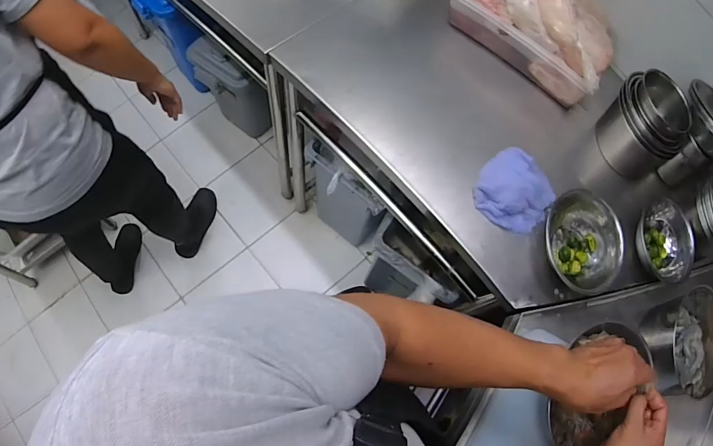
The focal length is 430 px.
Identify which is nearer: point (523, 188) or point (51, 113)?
point (51, 113)

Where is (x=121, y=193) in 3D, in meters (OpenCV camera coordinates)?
(-0.558, -0.070, 0.917)

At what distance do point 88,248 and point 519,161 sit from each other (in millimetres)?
1242

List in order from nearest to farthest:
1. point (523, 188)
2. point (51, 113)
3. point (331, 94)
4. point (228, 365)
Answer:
point (228, 365), point (51, 113), point (523, 188), point (331, 94)

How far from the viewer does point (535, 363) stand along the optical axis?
40.1 cm

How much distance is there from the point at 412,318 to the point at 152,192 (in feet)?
2.948

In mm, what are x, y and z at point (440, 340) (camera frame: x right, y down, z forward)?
(80, 104, 375)

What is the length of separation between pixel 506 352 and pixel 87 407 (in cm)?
36.9

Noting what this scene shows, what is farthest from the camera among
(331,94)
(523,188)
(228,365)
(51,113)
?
(331,94)

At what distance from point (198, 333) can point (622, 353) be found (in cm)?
44.8

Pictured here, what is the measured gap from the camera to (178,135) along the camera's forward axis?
166.8 centimetres

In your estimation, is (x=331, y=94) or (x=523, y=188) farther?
(x=331, y=94)

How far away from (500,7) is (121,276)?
148.2 cm

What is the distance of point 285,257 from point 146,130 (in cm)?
84.0

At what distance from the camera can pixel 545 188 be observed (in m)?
0.719

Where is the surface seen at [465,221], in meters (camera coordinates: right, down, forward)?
(0.184, -0.002, 0.710)

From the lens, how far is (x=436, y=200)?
0.710 m

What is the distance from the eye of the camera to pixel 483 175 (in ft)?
2.320

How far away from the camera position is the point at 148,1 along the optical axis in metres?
1.215

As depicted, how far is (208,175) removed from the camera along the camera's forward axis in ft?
5.281

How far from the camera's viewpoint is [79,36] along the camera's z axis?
1.625ft

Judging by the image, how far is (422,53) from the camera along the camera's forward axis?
87.5 centimetres
